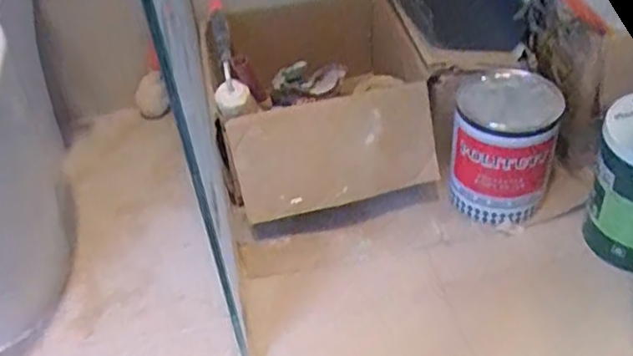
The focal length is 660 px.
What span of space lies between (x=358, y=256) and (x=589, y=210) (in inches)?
14.70

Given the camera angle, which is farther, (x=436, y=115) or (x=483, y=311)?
(x=436, y=115)

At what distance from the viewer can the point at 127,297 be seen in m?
1.086

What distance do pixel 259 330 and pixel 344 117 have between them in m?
0.361

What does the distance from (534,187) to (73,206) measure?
0.813 m

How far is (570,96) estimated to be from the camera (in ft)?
3.636

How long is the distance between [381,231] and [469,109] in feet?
0.821

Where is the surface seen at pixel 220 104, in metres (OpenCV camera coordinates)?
(-0.156, -0.118, 1.074)

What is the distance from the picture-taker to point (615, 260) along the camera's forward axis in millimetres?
1004

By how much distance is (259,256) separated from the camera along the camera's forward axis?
1.118m

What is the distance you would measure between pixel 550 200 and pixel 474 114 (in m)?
0.263

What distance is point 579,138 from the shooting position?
3.714ft

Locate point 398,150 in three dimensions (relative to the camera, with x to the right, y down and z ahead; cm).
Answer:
(13.6, -4.6, 109.5)

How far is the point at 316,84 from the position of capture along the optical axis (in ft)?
4.318

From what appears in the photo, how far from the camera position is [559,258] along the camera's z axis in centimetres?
105.0

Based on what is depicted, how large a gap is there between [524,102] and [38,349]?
0.830 meters

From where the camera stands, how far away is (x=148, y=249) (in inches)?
46.02

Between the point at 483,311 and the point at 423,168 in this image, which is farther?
the point at 423,168

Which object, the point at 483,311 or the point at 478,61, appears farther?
the point at 478,61

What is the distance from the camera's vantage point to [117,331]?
3.353 feet

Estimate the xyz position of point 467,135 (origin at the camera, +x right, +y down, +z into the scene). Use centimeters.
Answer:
(23.7, -6.6, 104.4)
